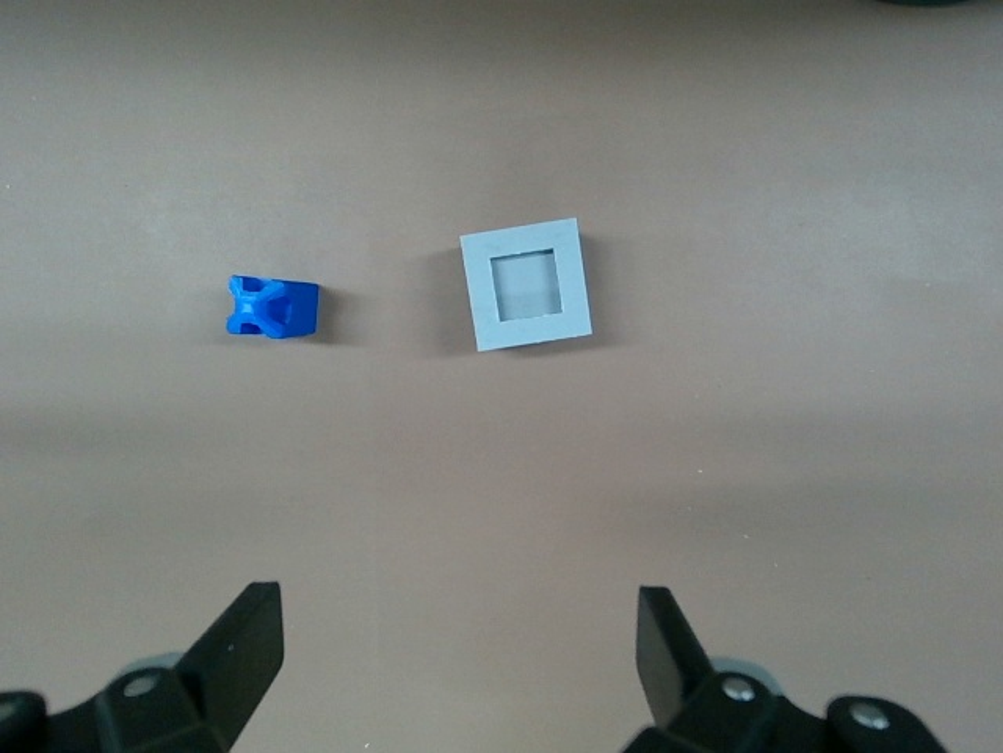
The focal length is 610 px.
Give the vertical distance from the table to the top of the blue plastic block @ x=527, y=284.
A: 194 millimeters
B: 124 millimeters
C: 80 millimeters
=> C
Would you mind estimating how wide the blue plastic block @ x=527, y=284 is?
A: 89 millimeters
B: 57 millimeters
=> A
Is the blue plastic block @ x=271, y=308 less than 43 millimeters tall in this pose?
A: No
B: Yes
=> A
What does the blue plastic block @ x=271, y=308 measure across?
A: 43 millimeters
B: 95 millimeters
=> A
